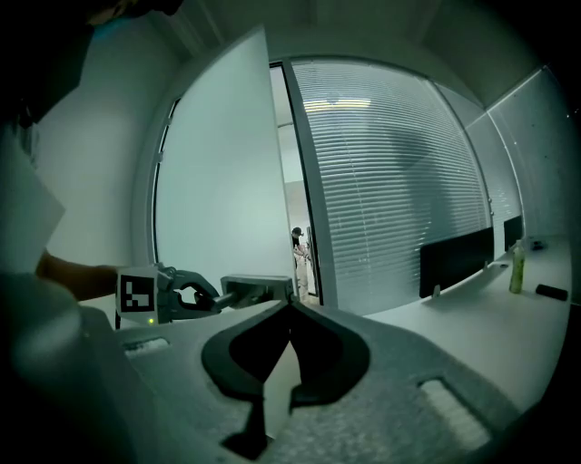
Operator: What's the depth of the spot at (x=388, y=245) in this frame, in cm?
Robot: 48.8 cm
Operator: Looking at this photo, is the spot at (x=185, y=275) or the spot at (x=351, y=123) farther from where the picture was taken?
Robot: The spot at (x=351, y=123)
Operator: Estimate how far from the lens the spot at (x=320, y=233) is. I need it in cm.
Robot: 50.9 cm
